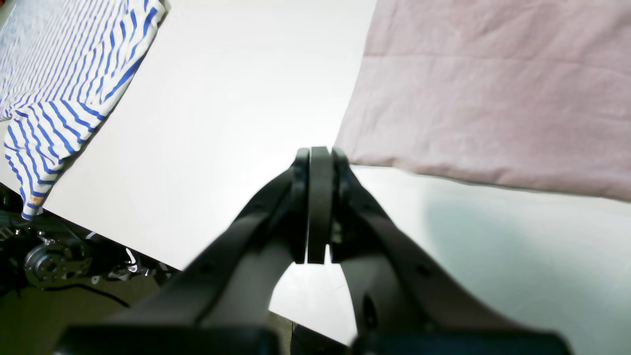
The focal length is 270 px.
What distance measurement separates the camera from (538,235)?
6.07 inches

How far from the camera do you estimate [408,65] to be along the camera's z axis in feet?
0.652

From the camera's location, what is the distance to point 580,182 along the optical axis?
0.147 metres

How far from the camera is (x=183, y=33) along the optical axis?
0.306 meters

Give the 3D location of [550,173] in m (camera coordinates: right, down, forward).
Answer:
(0.133, -0.004, 0.154)

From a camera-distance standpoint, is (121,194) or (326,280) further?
(121,194)

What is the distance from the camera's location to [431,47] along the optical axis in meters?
0.194

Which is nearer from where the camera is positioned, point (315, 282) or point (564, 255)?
point (564, 255)

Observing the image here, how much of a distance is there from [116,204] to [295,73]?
24.0 cm

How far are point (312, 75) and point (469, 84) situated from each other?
0.123 metres

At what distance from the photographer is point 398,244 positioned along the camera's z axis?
73 mm

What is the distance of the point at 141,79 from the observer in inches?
12.28

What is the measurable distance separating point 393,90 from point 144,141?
0.267 m

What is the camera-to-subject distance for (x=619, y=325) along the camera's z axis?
0.445 ft

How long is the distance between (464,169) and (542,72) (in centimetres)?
7.9

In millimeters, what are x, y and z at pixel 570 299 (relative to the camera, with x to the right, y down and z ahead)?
(137, 66, 145)
